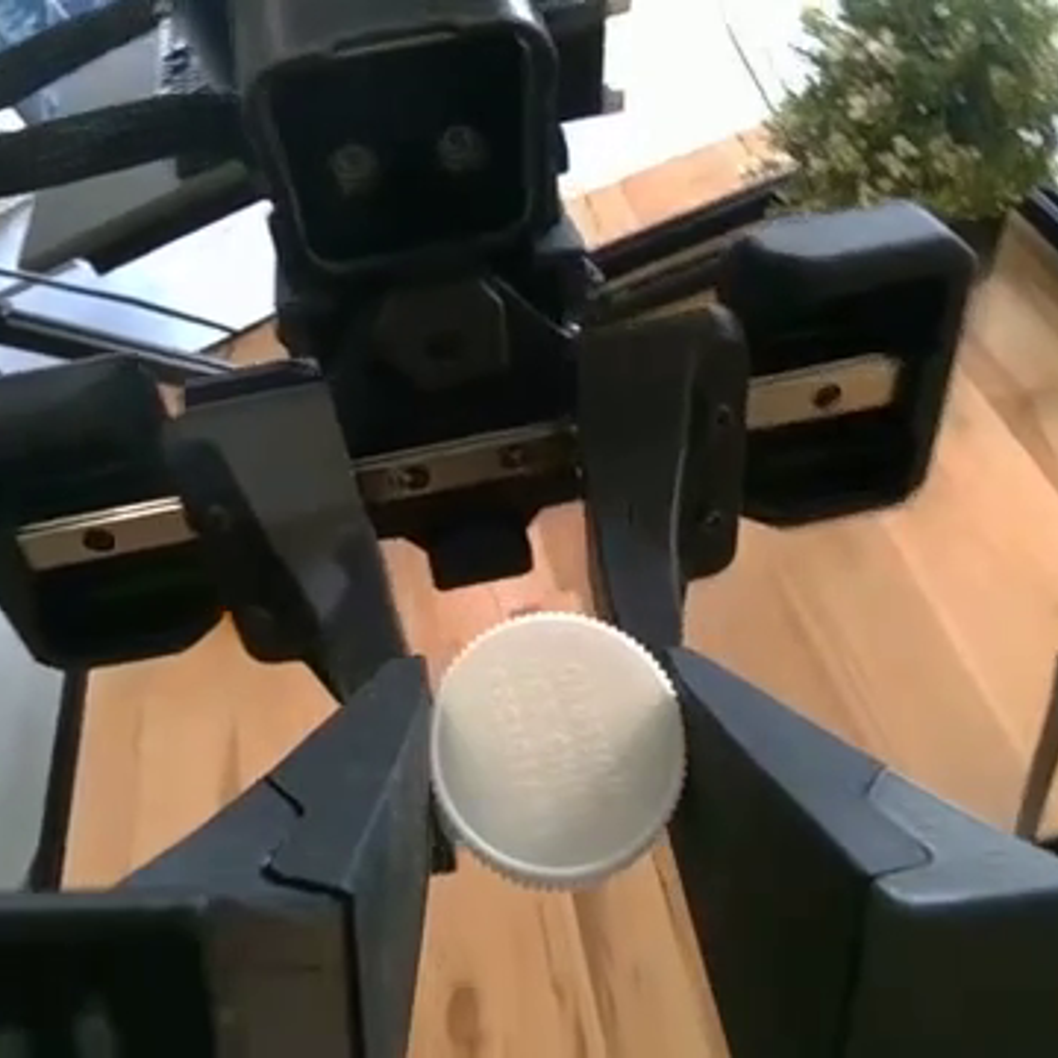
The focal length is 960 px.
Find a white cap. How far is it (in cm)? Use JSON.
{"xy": [556, 733], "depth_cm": 9.5}
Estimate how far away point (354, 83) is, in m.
0.151
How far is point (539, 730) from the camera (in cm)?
9.5
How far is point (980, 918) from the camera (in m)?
0.051
